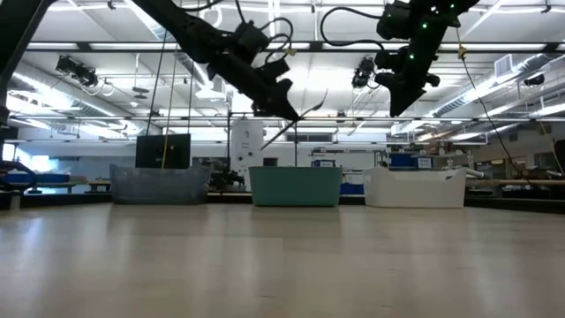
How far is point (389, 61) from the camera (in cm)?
61.3
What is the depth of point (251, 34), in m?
0.606
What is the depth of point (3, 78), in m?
0.409
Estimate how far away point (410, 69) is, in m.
0.587
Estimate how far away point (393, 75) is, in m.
0.560
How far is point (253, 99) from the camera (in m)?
0.617
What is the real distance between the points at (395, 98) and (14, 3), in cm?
67.2
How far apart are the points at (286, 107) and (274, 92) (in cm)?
9.3
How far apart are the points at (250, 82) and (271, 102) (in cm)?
8.0
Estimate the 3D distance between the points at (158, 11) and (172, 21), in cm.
2.7
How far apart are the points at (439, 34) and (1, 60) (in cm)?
70.9
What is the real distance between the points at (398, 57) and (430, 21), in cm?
8.5
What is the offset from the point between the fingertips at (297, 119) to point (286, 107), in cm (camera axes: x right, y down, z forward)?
-2.7, -2.3, -2.8
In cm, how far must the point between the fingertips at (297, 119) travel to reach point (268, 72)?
12.5
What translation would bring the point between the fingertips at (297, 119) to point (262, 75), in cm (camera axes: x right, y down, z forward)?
-7.8, -8.6, -5.5
